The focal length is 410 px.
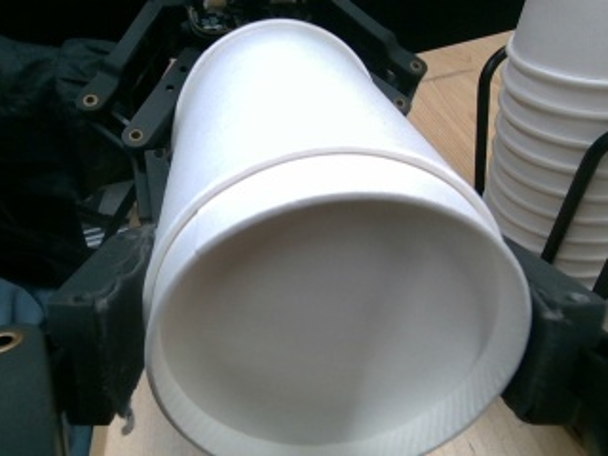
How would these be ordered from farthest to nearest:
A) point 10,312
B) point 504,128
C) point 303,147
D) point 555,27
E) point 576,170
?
point 10,312 > point 504,128 > point 576,170 > point 555,27 > point 303,147

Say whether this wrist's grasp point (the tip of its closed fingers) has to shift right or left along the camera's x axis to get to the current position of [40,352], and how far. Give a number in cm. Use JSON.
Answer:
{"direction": "left", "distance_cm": 3.8}

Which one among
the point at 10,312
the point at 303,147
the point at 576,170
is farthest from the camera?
the point at 10,312

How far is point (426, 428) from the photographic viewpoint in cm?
8.1

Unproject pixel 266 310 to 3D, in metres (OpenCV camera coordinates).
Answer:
(-0.006, 0.014, 0.069)

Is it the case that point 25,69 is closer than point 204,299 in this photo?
No

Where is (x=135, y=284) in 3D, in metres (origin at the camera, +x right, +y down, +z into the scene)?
(-0.030, 0.010, 0.072)

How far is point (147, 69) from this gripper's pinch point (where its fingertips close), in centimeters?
13.1

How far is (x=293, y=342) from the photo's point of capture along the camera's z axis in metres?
0.072

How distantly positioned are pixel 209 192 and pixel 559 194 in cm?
20.1

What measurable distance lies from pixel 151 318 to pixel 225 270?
0.013 m

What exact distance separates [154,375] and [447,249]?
0.052 m

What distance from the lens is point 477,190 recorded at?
11.05 inches

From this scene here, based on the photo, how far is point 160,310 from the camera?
0.061m

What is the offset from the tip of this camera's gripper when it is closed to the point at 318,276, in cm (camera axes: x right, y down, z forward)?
(0.3, 0.1, -4.5)

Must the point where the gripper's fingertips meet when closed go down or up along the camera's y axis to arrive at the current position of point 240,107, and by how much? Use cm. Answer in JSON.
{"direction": "up", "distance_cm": 3.1}

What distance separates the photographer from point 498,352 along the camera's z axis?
0.076 meters

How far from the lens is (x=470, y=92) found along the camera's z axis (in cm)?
45.4

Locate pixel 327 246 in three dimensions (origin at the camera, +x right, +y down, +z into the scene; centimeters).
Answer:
(0.4, 0.3, 6.5)

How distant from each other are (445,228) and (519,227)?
199 mm

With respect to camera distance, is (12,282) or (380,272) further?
(12,282)

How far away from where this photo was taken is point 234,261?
0.064m

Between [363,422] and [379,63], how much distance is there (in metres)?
0.185

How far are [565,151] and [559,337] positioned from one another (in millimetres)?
154

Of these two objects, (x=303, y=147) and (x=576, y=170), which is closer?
(x=303, y=147)

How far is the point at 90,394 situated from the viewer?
0.217 ft

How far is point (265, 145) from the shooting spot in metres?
0.066
